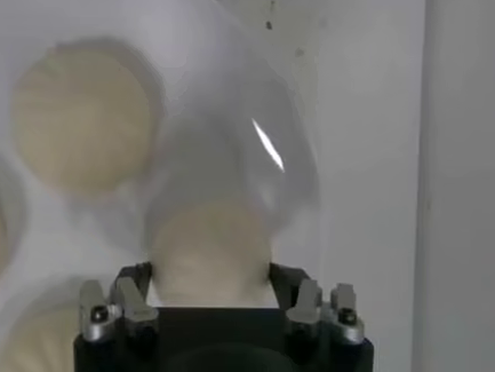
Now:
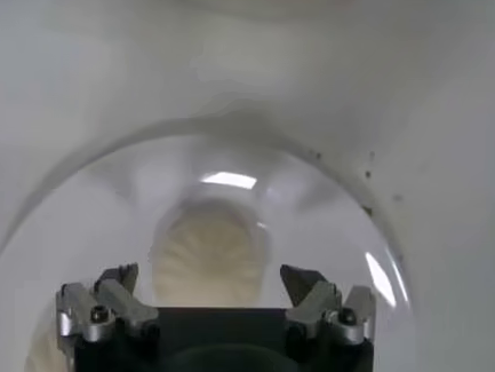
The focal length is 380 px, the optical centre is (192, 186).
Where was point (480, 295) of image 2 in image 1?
[379, 156]
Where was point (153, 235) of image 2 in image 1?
[9, 86]
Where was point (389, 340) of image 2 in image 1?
[296, 204]
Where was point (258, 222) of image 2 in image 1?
[147, 72]
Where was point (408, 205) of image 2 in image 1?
[310, 61]
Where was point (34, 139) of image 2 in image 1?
out of view
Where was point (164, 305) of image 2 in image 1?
[30, 176]
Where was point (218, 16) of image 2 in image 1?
out of view
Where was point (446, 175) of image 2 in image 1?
[346, 31]
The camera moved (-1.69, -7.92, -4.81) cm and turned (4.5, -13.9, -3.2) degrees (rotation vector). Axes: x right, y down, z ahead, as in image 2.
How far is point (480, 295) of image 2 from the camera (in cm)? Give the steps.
Same point in image 1: (379, 156)
Lens distortion: small
Corrected for the turn = (379, 156) rotated by (-4.5, 13.9, 3.2) degrees = (512, 199)
Disparity in y = 199 - 295 = -96 px
Pixels from centre = 199 - 186 = 13 px
Depth = (focal length * move down - pixels from centre * move ahead) / disparity = (380 * (-7.92) - 13 * (-4.81)) / (-96) = (-3009.6 - (-62.53)) / (-96) = -2947.07 / (-96) = 30.7 cm
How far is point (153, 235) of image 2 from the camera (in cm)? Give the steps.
Same point in image 1: (9, 86)
Lens distortion: small
Corrected for the turn = (9, 86) rotated by (-4.5, 13.9, 3.2) degrees = (119, 117)
Disparity in y = 117 - 235 = -118 px
Pixels from centre = 117 - 186 = -69 px
Depth = (focal length * move down - pixels from centre * move ahead) / disparity = (380 * (-7.92) - (-69) * (-4.81)) / (-118) = (-3009.6 - 331.89) / (-118) = -3341.49 / (-118) = 28.3 cm
